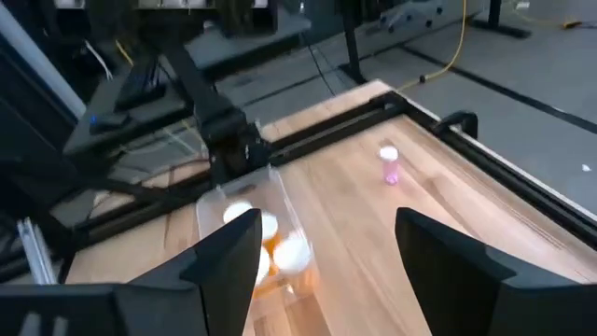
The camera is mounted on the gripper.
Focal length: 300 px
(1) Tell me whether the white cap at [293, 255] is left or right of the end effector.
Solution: Pretty sure it's left.
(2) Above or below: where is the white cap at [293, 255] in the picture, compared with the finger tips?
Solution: In the picture, the white cap at [293, 255] is below the finger tips.
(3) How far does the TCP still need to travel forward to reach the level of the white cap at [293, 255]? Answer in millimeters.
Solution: That'd be 211 mm.
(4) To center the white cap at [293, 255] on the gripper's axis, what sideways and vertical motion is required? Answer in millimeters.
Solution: It's 25 mm to the left and 174 mm down.
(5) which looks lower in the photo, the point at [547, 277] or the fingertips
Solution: The point at [547, 277] is lower in the photo.
